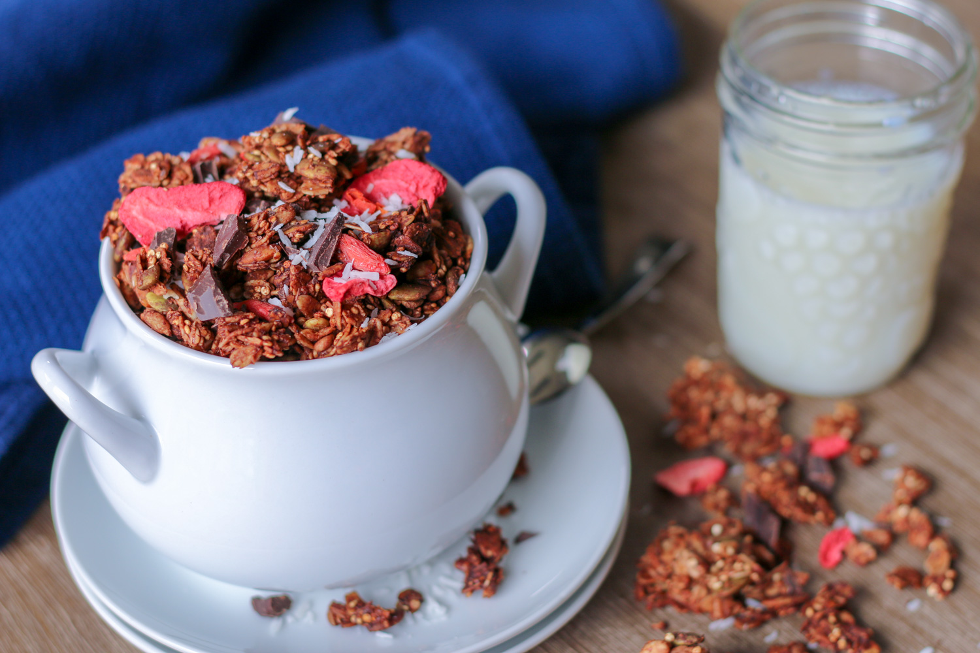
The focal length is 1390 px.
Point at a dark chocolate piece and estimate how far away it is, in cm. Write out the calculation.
Position in the image: (762, 519)
Edge pixels: (745, 492), (776, 545)
Size in pixels = √((776 − 745)² + (545 − 492)²) = 61 px
Actual size ≈ 1.7 cm
Distance = focal length × actual size / size in pixels = 1390 × 1.7 / 61 = 38.7 cm
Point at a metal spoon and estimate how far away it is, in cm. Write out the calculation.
Position in the image: (572, 345)
Edge pixels: (529, 388), (676, 241)
Size in pixels = √((676 − 529)² + (388 − 241)²) = 208 px
Actual size ≈ 6.0 cm
Distance = focal length × actual size / size in pixels = 1390 × 6.0 / 208 = 40.1 cm
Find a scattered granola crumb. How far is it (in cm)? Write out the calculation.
Position in the image: (717, 574)
Edge pixels: (639, 561), (807, 594)
Size in pixels = √((807 − 639)² + (594 − 561)²) = 171 px
Actual size ≈ 4.6 cm
Distance = focal length × actual size / size in pixels = 1390 × 4.6 / 171 = 37.4 cm
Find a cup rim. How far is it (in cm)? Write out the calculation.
Position in the image: (328, 362)
Edge pixels: (131, 333), (481, 274)
Size in pixels = √((481 − 131)² + (333 − 274)²) = 355 px
Actual size ≈ 8.2 cm
Distance = focal length × actual size / size in pixels = 1390 × 8.2 / 355 = 32.1 cm
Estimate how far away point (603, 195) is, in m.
0.513
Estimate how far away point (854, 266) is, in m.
0.411
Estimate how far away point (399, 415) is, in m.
0.324
